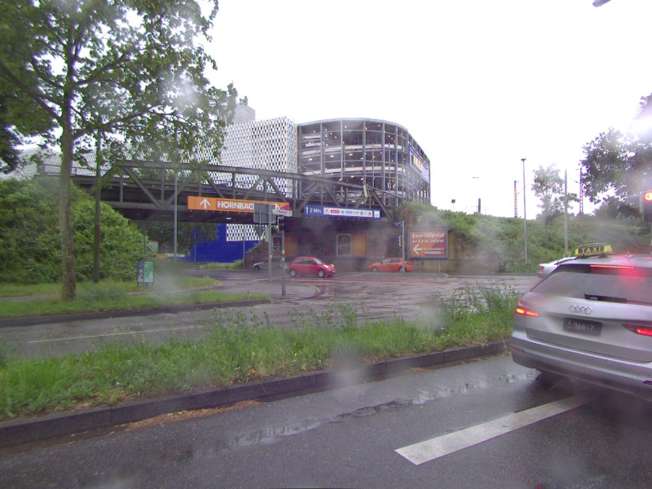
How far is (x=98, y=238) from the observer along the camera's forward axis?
2244 cm

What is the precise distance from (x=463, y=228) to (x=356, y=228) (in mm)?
10845

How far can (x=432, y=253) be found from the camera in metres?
40.4

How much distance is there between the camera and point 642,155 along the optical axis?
5162 cm

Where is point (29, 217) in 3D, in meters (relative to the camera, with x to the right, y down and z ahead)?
(-16.59, -1.44, 22.00)

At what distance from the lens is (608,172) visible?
53207mm

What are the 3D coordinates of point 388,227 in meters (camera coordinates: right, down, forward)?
(6.63, -1.75, 42.61)

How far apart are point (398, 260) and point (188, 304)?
26.6 m

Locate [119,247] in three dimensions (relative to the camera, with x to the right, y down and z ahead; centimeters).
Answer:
(-1204, 19, 2306)

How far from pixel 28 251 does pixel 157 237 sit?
4333cm

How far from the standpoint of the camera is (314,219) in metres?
45.5

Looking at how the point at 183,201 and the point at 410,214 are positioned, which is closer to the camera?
the point at 183,201

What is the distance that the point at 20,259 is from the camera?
65.9 feet

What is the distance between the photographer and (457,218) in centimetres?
4252

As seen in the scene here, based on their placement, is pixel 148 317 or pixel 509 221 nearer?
pixel 148 317

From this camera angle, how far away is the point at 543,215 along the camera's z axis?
47980 millimetres

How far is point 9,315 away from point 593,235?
207 ft

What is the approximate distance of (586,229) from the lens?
190ft

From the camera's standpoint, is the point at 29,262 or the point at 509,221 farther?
the point at 509,221

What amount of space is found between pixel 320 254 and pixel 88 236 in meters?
26.3

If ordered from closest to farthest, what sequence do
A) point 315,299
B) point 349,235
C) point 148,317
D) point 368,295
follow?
point 148,317 < point 315,299 < point 368,295 < point 349,235

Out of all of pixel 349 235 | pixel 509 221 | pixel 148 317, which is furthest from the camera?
pixel 509 221

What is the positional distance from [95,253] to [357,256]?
28581 mm
